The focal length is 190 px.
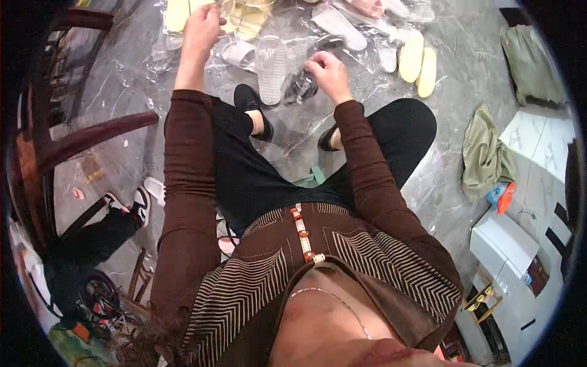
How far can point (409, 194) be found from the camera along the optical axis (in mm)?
781

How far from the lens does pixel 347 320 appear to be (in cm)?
13.8

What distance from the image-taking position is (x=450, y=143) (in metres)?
0.807

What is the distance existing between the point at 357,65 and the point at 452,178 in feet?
3.104

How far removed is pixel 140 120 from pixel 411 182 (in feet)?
3.732

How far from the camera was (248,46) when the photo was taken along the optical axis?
0.542 meters

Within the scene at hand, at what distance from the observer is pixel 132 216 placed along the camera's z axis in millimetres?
820

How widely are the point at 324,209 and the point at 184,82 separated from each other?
350mm

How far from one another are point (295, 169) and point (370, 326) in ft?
2.487

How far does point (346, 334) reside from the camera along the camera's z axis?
0.126m

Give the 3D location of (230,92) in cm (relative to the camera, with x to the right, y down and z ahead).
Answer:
(-26.4, -38.9, 68.0)

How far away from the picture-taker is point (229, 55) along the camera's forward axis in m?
0.577

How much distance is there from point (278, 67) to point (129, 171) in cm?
102.1

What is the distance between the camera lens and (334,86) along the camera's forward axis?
318mm

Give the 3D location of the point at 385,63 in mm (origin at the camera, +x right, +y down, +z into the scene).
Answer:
(395, -530, 615)

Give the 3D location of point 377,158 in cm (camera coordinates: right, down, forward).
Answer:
(16.7, -5.6, 34.8)

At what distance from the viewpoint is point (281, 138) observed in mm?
784
